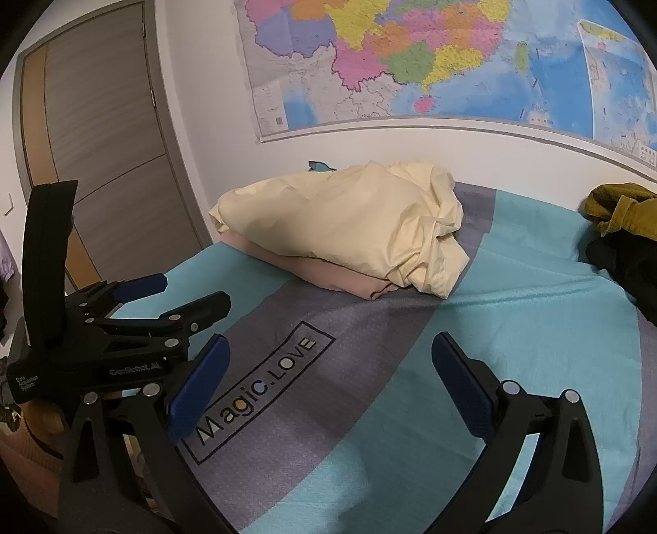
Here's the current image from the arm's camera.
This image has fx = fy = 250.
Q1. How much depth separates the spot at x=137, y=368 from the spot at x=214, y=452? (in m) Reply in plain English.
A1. The spot at x=214, y=452 sits deeper in the scene than the spot at x=137, y=368, by 0.054 m.

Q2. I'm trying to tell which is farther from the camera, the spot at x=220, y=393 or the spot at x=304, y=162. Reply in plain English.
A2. Measured from the camera, the farther of the spot at x=220, y=393 and the spot at x=304, y=162 is the spot at x=304, y=162.

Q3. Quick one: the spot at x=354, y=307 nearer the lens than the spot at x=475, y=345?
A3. no

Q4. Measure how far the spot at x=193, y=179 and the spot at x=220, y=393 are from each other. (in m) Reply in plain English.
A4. The spot at x=193, y=179 and the spot at x=220, y=393 sit about 1.308 m from each other.

